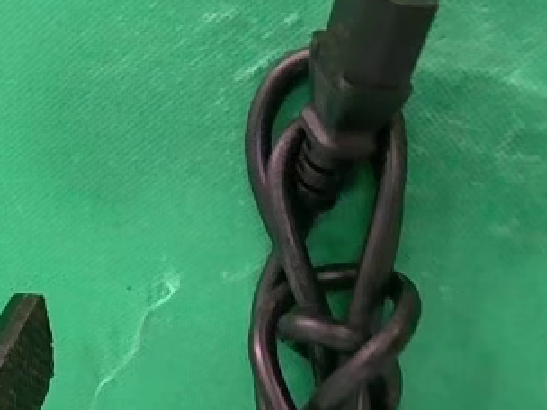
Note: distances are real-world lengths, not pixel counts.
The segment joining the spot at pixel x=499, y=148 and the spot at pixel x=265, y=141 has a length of 0.058m.
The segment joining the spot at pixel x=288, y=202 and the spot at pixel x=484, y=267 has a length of 0.056m.
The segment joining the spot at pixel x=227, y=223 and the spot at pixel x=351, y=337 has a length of 0.048m.
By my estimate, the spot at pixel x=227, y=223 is 0.208m from the camera.
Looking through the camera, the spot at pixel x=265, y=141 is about 0.191m away.
